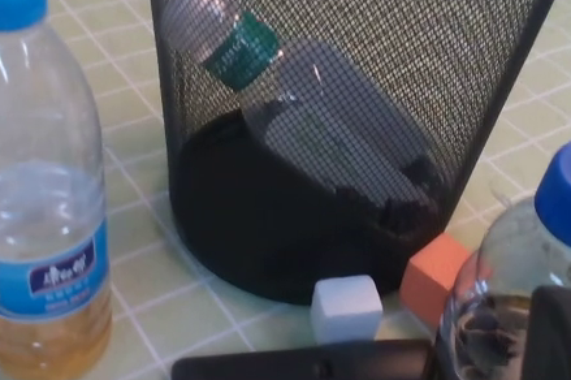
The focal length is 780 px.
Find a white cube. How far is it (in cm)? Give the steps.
Location: (345, 311)
Edges: (311, 312), (381, 305)
Span in the image = sqrt((381 - 311)**2 + (312 - 305)**2) = 70 px
Physical span ~ 3.8 cm
Distance from the camera = focal length * physical span / span in the image = 780 * 3.8 / 70 = 42.3 cm
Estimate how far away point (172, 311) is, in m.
0.444
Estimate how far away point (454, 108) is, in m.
0.382
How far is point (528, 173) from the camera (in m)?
0.563
